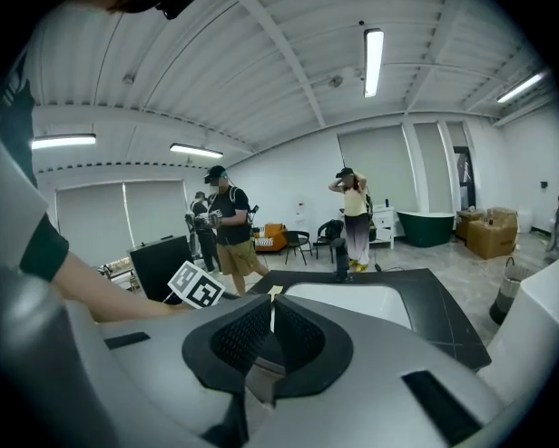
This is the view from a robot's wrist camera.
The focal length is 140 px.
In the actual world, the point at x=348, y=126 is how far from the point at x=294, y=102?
4.7 feet

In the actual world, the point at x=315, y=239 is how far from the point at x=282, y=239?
2.6 feet

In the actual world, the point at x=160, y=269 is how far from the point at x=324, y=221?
10.0 feet

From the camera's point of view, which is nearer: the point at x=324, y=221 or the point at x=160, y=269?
The point at x=160, y=269

